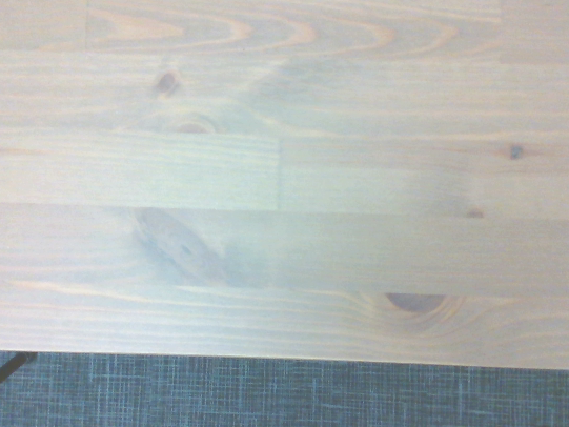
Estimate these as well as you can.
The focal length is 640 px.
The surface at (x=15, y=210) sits 0.378 m from the camera.
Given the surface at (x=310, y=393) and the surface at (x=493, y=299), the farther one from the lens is the surface at (x=310, y=393).
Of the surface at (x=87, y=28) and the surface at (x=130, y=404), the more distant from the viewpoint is the surface at (x=130, y=404).
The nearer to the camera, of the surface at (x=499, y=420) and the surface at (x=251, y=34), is the surface at (x=251, y=34).
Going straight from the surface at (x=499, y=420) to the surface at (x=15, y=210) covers 0.976 m.
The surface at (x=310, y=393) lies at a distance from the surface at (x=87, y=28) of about 0.847 m.
